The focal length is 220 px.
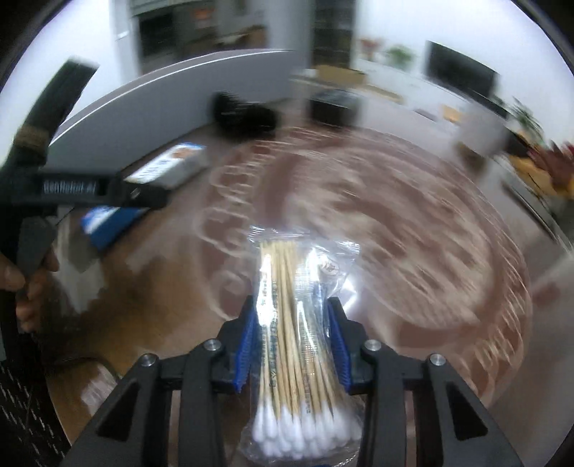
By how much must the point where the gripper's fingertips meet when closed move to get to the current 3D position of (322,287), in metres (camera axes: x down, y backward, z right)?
(-0.012, -0.001, 0.018)

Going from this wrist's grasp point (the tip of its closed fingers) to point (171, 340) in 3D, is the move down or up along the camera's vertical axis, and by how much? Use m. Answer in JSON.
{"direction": "down", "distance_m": 0.022}

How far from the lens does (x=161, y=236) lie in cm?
16.3

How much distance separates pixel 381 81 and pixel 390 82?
0.397 ft

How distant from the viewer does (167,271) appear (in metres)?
0.144

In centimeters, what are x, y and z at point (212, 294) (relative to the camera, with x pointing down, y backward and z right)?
(3.1, -13.4, -5.0)

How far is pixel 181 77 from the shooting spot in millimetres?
206

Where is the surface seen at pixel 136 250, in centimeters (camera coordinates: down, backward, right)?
(0.4, -15.4, -12.9)

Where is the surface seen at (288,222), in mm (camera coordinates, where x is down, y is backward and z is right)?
(-18, -170, -2)

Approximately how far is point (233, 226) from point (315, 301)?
3.42 inches

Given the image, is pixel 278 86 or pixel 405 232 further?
pixel 278 86

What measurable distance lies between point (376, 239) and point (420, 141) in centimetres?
24.0

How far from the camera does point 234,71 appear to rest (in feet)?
0.829

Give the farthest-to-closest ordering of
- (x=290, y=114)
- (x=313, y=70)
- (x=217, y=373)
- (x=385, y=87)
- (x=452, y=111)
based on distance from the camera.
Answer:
1. (x=313, y=70)
2. (x=385, y=87)
3. (x=452, y=111)
4. (x=290, y=114)
5. (x=217, y=373)

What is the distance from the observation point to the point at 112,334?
0.111 m

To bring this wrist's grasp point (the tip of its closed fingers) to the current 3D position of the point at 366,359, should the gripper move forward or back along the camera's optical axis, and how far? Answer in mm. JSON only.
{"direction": "back", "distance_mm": 61}

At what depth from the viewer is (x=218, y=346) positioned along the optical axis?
0.072m

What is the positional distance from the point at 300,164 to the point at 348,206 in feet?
0.236

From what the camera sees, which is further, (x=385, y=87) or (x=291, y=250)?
(x=385, y=87)

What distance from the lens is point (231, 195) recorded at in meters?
0.188

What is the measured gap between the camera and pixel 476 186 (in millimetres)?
217

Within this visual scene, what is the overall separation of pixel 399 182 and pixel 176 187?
23.0 cm

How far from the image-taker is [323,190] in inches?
7.59

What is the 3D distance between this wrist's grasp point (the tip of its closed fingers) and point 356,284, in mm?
45

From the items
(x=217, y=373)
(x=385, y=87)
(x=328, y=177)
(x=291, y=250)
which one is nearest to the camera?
(x=217, y=373)

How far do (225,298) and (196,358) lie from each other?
6.9cm

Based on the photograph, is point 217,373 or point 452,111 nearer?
point 217,373
